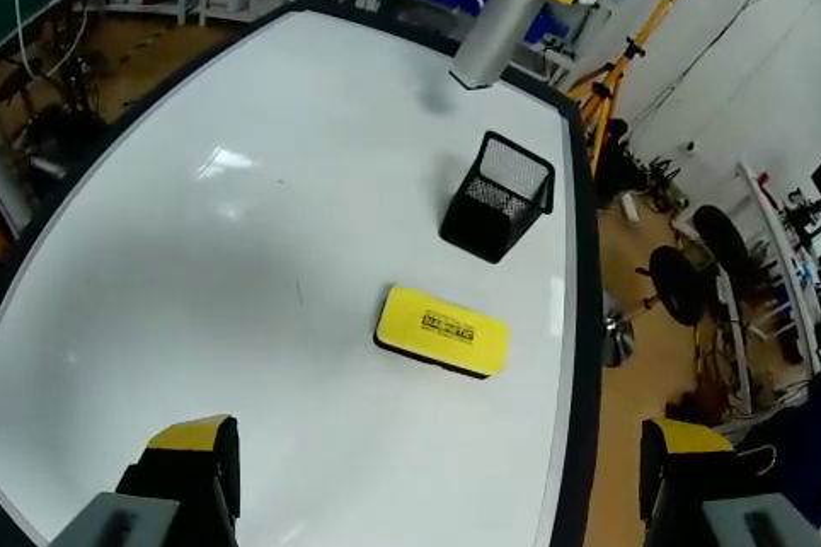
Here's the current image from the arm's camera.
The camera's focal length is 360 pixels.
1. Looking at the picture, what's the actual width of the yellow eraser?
2.1 inches
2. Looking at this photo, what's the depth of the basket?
11.7 inches
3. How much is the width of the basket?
2.9 inches
